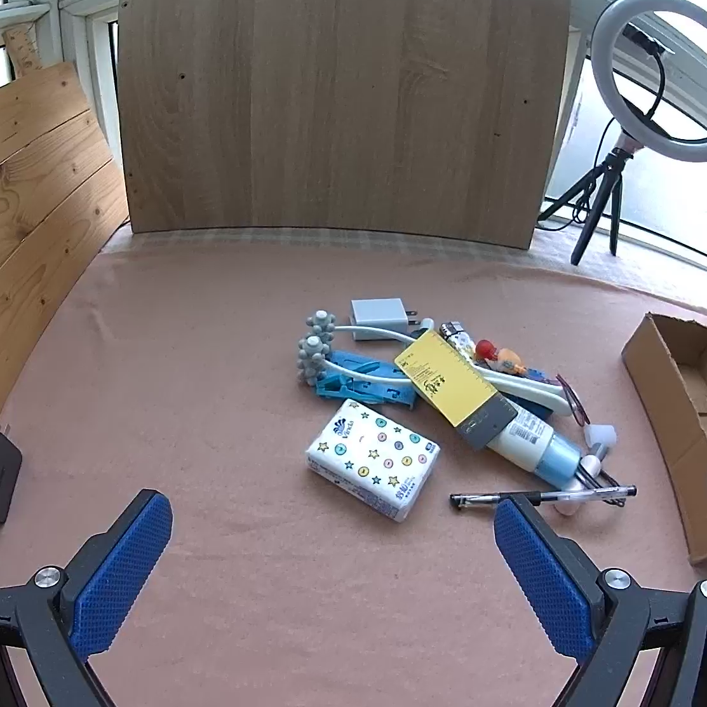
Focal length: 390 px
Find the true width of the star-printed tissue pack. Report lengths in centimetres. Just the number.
7.4
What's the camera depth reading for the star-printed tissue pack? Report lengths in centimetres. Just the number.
24.1
